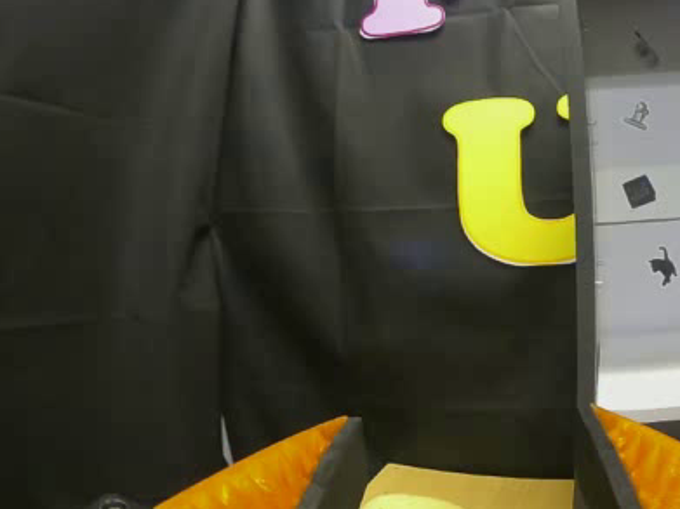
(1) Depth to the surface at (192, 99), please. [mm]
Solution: 1120 millimeters
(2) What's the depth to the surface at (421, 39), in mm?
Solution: 927 millimeters
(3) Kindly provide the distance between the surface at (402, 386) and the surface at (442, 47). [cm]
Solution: 69.3 centimeters
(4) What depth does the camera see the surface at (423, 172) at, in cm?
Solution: 91.7 centimeters
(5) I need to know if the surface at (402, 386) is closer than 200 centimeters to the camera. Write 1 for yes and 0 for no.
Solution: 1
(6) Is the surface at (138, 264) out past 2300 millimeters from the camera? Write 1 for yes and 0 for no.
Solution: 0
